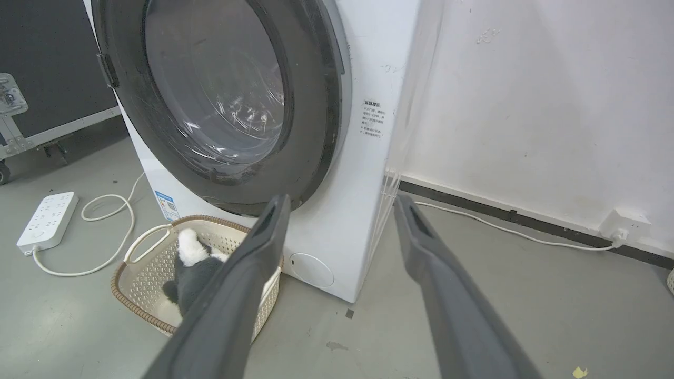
Where along the depth axis is the spot at pixel (103, 293), counting from the camera? No need to be exact. Use a full sentence. From where the picture was taken, the spot at pixel (103, 293) is about 606 millimeters away.
At what distance from the camera does the spot at pixel (526, 33) appear? No need to be exact. Use a full sentence. Seen from the camera, the spot at pixel (526, 33) lies at a depth of 624 millimeters.
So how far away from us is the white wall located at (526, 105) in this picture? No need to be exact. Use a full sentence. Judging by eye, the white wall located at (526, 105) is 702 millimeters from the camera.
Going by depth from the camera, is the spot at pixel (555, 112) the nearer one relative to the spot at pixel (145, 261)? No
